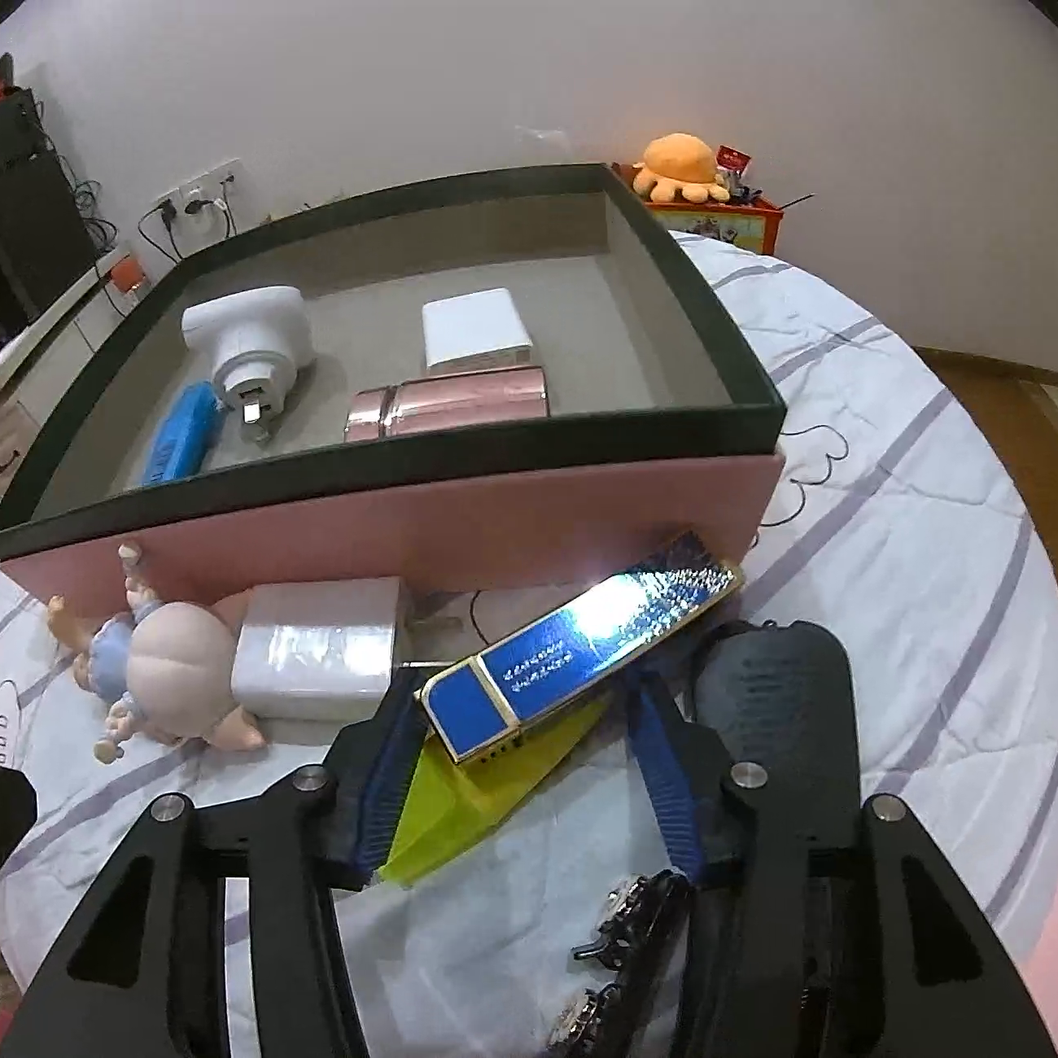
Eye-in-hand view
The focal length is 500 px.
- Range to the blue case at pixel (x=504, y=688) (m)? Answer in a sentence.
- The blue case at pixel (x=504, y=688) has a depth from the camera of 0.104 m.
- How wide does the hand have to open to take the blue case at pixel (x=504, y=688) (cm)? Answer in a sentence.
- A grasp on the blue case at pixel (x=504, y=688) requires a jaw opening of about 1.8 cm.
